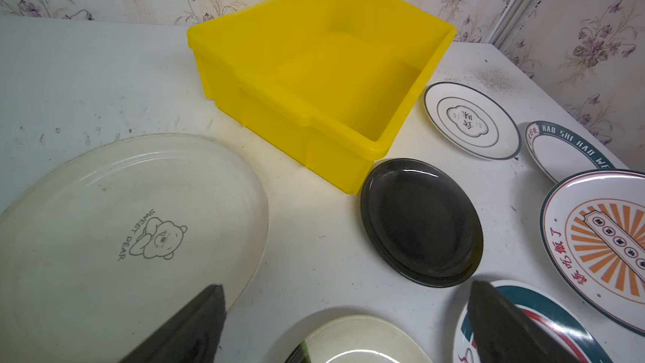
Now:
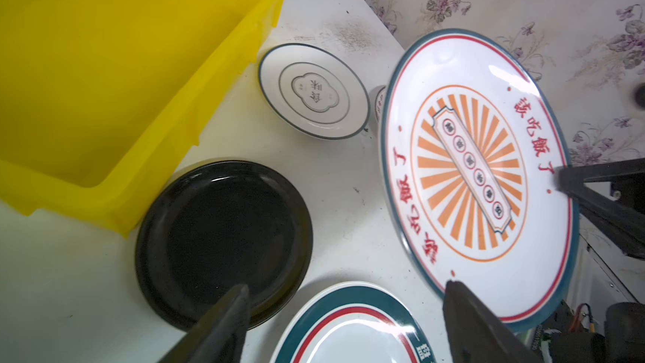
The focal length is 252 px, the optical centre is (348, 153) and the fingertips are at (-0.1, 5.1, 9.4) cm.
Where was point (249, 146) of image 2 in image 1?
[418, 154]
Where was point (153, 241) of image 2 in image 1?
[371, 202]
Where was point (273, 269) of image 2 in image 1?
[449, 249]
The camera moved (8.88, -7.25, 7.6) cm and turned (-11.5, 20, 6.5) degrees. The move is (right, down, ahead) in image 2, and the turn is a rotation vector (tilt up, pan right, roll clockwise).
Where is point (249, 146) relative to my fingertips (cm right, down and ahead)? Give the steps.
In image 1: (418, 154)
Lens distortion: small
With the camera's turn undone = (418, 154) rotated by (11.5, -20, -6.5) degrees = (325, 100)
Disparity in x = 325 − 249 = 76 px
Pixels from centre = 325 − 348 = -23 px
Depth = (focal length × move right − pixels from centre × move ahead) / disparity = (252 × 8.88 − (-23) × 7.6) / 76 = (2237.76 − (-174.8)) / 76 = 2412.56 / 76 = 31.7 cm
Right of the camera = (x − centre x) × depth / focal length = (249 − 348) × 31.7 / 252 = -12.5 cm
Down from the camera = (y − centre y) × depth / focal length = (146 − 153) × 31.7 / 252 = -0.9 cm
Offset = (right, down, depth) − fingertips = (-12.5, -0.9, 31.7) − (-0.1, 5.1, 9.4) = (-12.4, -6.0, 22.3) cm
Between the fingers? no
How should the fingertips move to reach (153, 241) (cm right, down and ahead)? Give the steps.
In image 1: (371, 202)
Lens distortion: small
With the camera's turn undone = (371, 202) rotated by (11.5, -20, -6.5) degrees = (284, 153)
Disparity in x = 284 − 153 = 131 px
Pixels from centre = 284 − 348 = -64 px
Depth = (focal length × move right − pixels from centre × move ahead) / disparity = (252 × 8.88 − (-64) × 7.6) / 131 = (2237.76 − (-486.4)) / 131 = 2724.16 / 131 = 20.8 cm
Right of the camera ≈ -16.2 cm
Down from the camera ≈ 6.8 cm
Offset = (right, down, depth) − fingertips = (-16.2, 6.8, 20.8) − (-0.1, 5.1, 9.4) = (-16.1, 1.7, 11.4) cm
Between the fingers? no
